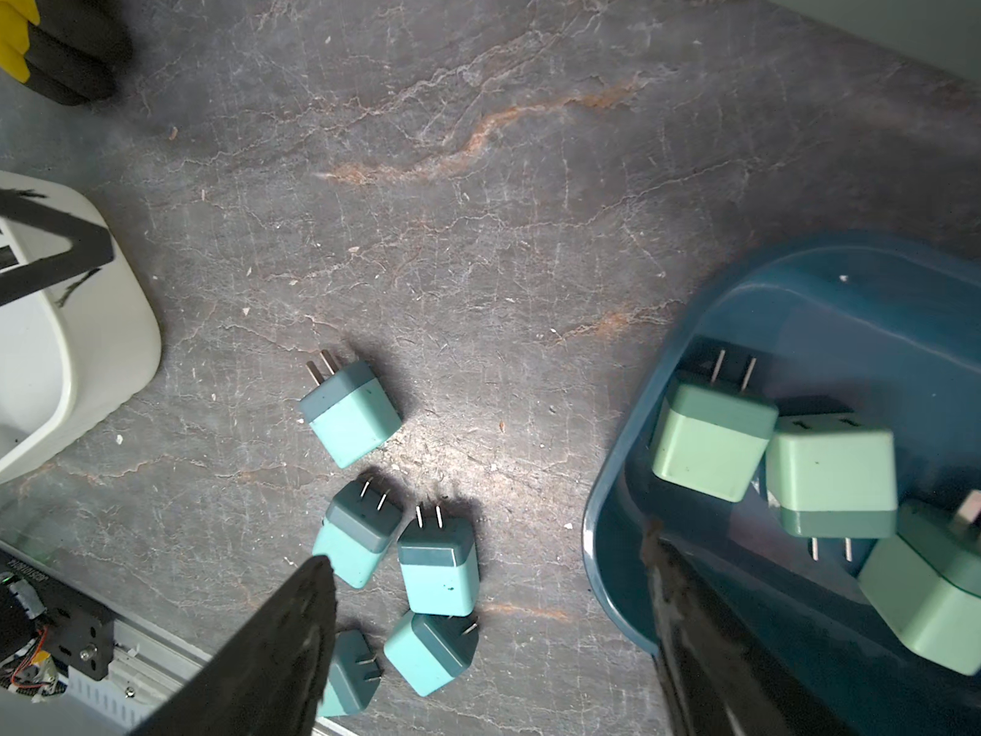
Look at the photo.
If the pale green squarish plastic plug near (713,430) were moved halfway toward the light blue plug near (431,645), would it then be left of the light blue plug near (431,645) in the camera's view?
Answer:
no
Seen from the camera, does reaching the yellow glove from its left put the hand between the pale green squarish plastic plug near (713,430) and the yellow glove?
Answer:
no
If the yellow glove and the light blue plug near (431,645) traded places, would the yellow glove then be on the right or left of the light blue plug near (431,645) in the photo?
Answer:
right
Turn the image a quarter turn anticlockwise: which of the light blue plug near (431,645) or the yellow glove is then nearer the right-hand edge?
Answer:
the light blue plug
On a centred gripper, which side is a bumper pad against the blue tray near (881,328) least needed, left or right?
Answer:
left
